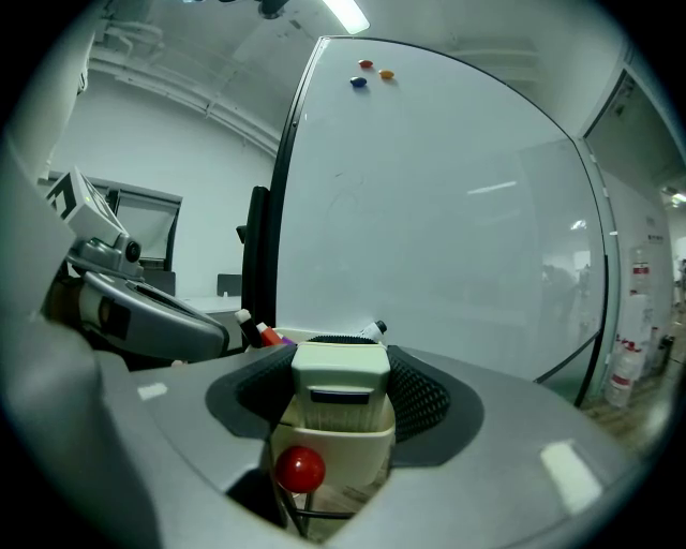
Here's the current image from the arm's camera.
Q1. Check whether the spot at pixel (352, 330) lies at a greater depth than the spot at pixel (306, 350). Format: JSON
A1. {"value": true}

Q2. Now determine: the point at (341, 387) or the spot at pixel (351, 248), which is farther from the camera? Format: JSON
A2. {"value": "spot at pixel (351, 248)"}

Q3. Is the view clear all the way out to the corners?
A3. No, the corners are blacked out by the round edge of the wide-angle lens.

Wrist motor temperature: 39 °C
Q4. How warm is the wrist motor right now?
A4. The wrist motor is at 39 °C.

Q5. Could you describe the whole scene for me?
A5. The camera looks out past grey gripper parts towards a big, mostly blank whiteboard with three small coloured magnets near its top. A pale object sits between the dark textured gripper pads, with a cream container and a shiny red ball close by. Around the board are white walls, exposed ceiling pipes, a bright ceiling light and, on the right, a glass-like panel with clear bottles on the floor.

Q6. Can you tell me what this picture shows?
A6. It's a fisheye view over a grey gripper holding a pale, boxy object in front of a large whiteboard, with a container of what look like markers behind it.

